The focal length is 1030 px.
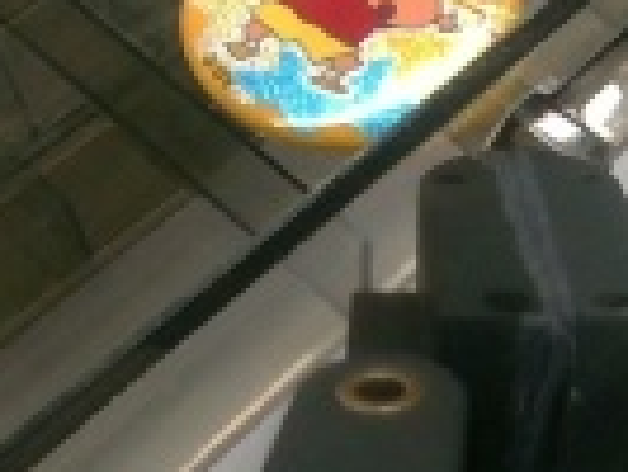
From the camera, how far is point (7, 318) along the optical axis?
0.190m

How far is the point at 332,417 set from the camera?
78 mm

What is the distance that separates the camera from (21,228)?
181 mm

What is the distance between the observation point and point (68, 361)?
0.629 ft

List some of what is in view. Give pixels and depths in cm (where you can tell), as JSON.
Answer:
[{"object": "transparent lid panel", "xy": [219, 299]}, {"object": "round badge", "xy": [351, 16], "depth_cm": 13.1}]

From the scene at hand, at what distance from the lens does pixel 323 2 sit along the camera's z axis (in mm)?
133

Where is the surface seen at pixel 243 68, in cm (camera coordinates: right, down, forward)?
(-0.8, -2.0, 12.8)

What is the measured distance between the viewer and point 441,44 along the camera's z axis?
12.5 cm

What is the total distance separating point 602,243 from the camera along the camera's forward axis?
9.5cm

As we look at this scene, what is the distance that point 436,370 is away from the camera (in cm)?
8.3

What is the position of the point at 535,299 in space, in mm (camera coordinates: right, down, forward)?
(19, 6, 88)
